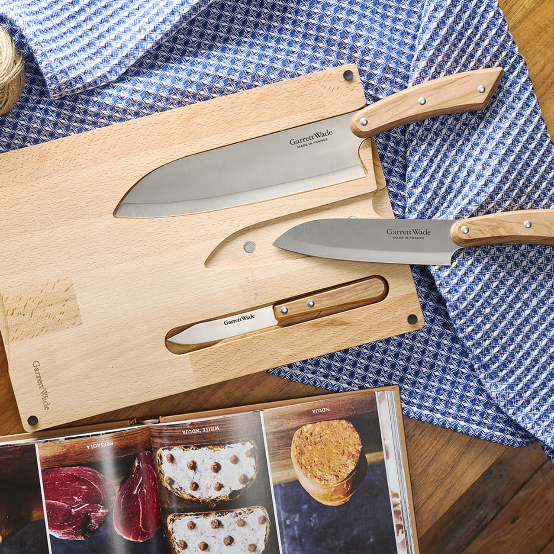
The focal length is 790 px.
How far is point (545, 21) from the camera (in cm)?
68.2
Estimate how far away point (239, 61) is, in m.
0.655
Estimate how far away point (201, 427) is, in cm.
66.1
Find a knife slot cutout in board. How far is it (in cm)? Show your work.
Pixel: (278, 315)
Edges: (166, 345), (388, 285)
Span in the image = √((388 - 166)² + (345 - 285)²) = 230 px
Physical span ≈ 18.6 cm
Distance from the camera = focal length × physical span / span in the image = 790 × 18.6 / 230 = 63.9 cm
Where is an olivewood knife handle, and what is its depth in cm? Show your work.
Pixel: (427, 101)
Edges: (350, 125), (500, 76)
Span in the image = √((500 - 350)² + (125 - 76)²) = 158 px
Physical span ≈ 12.7 cm
Distance from the camera = focal length × physical span / span in the image = 790 × 12.7 / 158 = 63.5 cm
